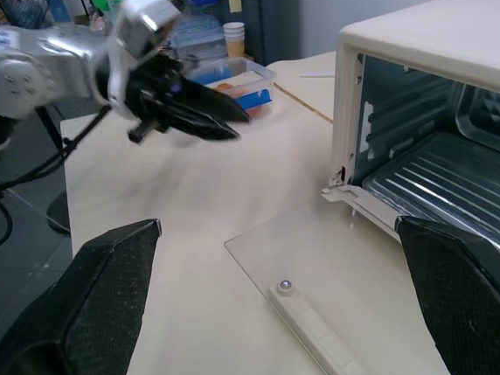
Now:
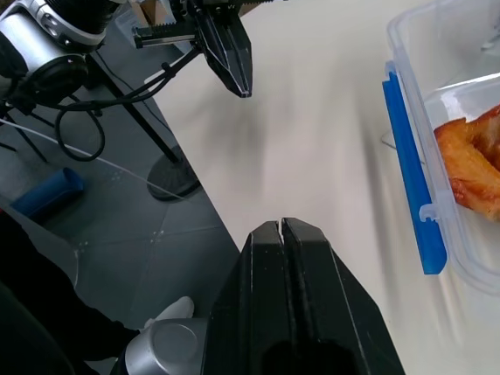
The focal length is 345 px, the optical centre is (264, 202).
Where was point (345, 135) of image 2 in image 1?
[212, 230]
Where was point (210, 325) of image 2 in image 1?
on the gripper
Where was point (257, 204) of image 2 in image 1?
hidden
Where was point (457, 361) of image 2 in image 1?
out of view
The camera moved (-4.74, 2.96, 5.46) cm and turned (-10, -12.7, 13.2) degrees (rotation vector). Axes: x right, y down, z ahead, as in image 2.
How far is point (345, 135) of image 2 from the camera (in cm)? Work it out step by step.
Same point in image 1: (212, 230)
Lens distortion: small
Without the rotation = (212, 230) rotated by (10, 12.7, -13.2) degrees = (289, 172)
Parallax in x = 289 − 345 = -56 px
Pixels from centre = 289 − 264 = 25 px
Depth = (focal length × move right − pixels from centre × move ahead) ÷ parallax = (345 × (-4.74) − 25 × 5.46) ÷ (-56) = (-1635.3 − 136.5) ÷ (-56) = -1771.8 ÷ (-56) = 31.6 cm
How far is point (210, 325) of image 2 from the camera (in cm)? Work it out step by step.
Same point in image 1: it moves with the camera, so can't triangulate
Estimated depth ≈ 6.2 cm
